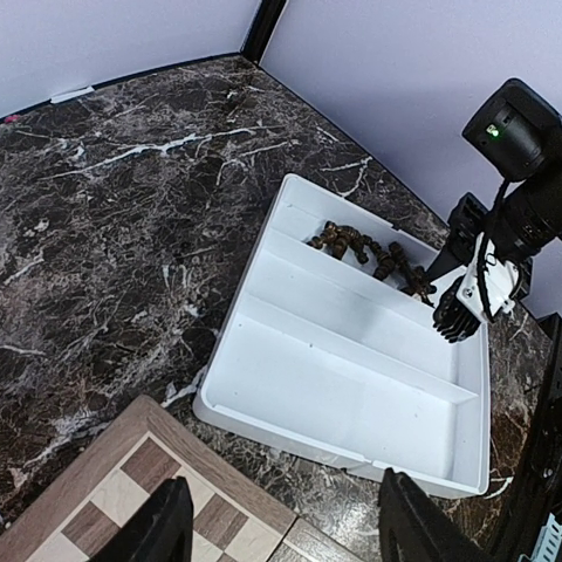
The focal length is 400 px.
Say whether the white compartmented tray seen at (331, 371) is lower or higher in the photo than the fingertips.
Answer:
The white compartmented tray seen at (331, 371) is higher in the photo.
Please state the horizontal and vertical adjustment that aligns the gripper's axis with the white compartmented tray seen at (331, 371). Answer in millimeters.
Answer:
It's 46 millimeters right and 132 millimeters down in the gripper's frame.
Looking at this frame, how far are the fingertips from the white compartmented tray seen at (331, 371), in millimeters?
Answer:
Around 271 millimeters, I'd say.
